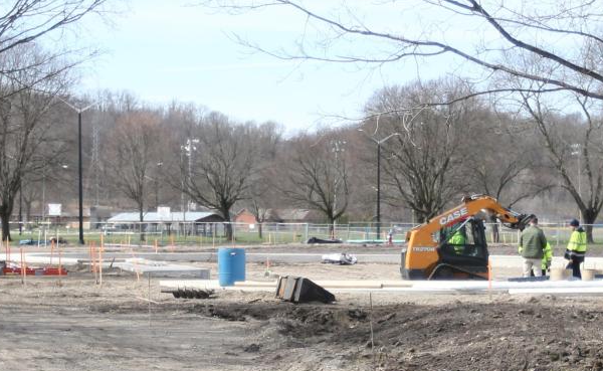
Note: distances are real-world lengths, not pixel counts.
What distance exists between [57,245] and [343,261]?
14.1m

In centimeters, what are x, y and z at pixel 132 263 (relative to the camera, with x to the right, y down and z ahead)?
(-552, 257, 3885)

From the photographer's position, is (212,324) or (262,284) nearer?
(212,324)

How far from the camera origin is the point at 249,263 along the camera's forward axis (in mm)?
44665

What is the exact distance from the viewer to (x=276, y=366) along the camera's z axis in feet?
53.8

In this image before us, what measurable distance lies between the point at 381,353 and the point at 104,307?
30.5ft

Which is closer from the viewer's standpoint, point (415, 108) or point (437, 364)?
point (415, 108)

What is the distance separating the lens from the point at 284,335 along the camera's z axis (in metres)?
19.2

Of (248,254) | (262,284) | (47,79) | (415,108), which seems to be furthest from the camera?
(248,254)

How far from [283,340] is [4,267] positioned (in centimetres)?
1989

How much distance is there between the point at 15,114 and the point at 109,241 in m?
21.1

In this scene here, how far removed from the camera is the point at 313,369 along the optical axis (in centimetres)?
1584

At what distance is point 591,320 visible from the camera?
17522mm

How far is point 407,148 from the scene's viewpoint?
210 ft

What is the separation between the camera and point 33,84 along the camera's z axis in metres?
18.7

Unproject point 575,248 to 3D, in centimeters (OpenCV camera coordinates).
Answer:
(672, 156, 3047)

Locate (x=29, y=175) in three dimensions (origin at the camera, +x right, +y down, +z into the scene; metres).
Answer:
(-15.37, -0.56, 66.76)

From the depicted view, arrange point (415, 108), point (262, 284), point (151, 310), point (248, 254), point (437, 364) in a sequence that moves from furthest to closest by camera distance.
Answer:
point (248, 254)
point (262, 284)
point (151, 310)
point (437, 364)
point (415, 108)

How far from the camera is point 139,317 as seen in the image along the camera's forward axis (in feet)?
73.2

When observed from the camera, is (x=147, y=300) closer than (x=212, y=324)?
No

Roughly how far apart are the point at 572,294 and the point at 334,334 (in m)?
9.01

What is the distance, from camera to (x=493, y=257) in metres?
48.8

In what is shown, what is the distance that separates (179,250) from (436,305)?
35.7 m
